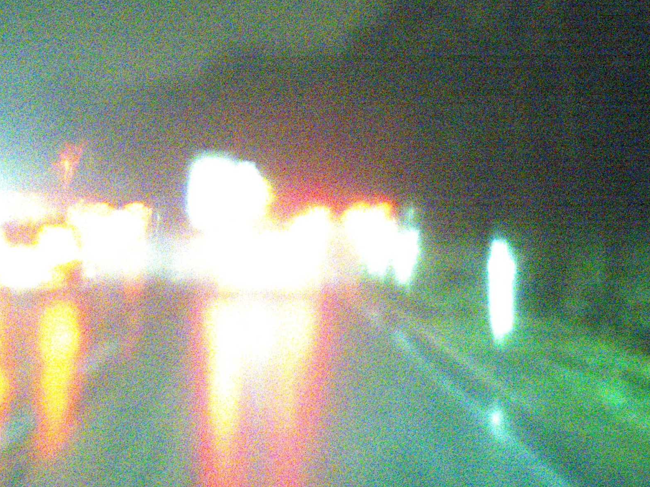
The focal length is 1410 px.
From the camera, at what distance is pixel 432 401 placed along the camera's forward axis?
11.6 metres

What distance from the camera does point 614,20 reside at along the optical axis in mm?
42998

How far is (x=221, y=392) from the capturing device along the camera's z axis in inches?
473

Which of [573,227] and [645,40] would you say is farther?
[645,40]

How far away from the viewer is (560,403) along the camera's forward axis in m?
11.2

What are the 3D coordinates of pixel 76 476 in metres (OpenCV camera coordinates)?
(-1.44, 1.35, 8.22)

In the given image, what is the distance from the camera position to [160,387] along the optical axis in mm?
12260

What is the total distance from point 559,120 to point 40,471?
27286 mm

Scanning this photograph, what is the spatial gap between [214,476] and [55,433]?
1990mm

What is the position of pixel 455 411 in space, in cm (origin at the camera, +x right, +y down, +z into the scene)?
(104, 133, 1124)

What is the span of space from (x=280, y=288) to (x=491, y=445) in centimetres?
1427

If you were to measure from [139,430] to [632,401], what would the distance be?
3.78 meters

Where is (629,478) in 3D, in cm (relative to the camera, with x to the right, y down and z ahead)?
(181, 139, 842)

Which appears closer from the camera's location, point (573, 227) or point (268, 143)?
point (573, 227)

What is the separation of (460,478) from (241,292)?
15410 millimetres

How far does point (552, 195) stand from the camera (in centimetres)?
3386

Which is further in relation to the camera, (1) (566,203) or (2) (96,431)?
(1) (566,203)

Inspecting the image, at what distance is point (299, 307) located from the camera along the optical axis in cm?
2369

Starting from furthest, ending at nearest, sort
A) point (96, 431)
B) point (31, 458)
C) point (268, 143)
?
point (268, 143), point (96, 431), point (31, 458)

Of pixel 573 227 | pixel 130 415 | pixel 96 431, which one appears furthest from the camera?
pixel 573 227

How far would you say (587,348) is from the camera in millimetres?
14844

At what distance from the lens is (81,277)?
22898 millimetres

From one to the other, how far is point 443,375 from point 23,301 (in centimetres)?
1082
